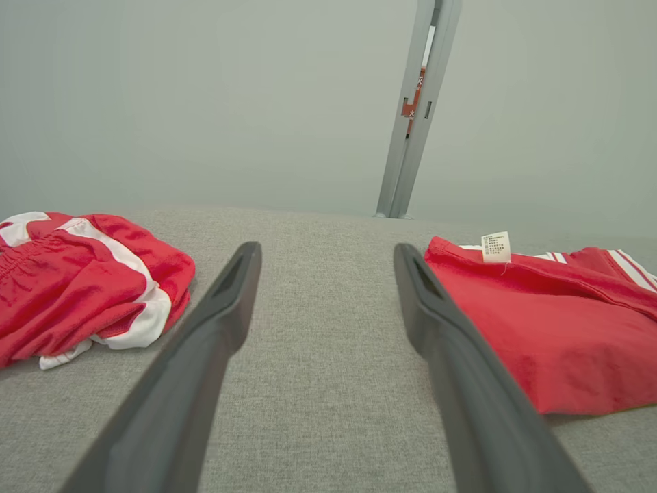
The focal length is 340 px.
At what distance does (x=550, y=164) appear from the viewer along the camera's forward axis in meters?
0.77

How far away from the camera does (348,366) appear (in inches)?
9.57

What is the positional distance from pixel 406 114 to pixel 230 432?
65.9 cm

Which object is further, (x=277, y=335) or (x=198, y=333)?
(x=277, y=335)

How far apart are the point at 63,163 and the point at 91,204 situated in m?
0.10

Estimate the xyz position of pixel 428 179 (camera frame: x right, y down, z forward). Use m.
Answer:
(0.227, -0.154, 0.765)

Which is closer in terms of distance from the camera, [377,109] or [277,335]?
[277,335]

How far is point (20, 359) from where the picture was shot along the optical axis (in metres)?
0.20

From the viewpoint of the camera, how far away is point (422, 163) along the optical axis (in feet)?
2.44

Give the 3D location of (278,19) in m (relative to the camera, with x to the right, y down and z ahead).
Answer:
(-0.090, -0.410, 0.582)

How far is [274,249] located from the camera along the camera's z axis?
1.181 ft

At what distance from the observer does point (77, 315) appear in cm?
21.5

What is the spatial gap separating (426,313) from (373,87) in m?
0.67

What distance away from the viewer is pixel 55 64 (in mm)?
584

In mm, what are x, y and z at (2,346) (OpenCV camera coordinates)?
(-209, 64, 201)

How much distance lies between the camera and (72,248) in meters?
0.25

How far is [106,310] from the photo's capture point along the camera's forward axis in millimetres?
223

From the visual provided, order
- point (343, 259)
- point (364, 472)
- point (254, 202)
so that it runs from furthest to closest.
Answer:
point (254, 202) > point (343, 259) > point (364, 472)

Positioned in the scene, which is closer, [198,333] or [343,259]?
[198,333]

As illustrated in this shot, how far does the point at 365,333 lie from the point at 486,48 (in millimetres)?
638

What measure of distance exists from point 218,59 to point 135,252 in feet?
1.60

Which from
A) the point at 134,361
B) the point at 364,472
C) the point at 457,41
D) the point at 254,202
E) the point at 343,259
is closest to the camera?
the point at 364,472
